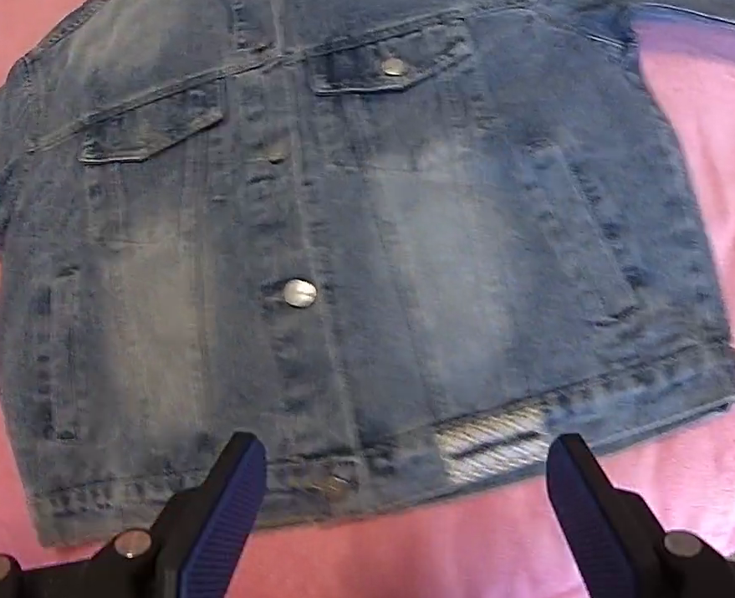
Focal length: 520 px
- the spot at pixel <278, 179> range from camera: 0.315 m
- Euclidean distance the spot at pixel <362, 307> to the spot at pixel <571, 88>: 0.200 m
- the spot at pixel <613, 438> distance from lens: 0.257 m
- sensor-to-spot at pixel <442, 153> distance: 0.305 m
- viewer distance to the spot at pixel <362, 307>: 0.290 m
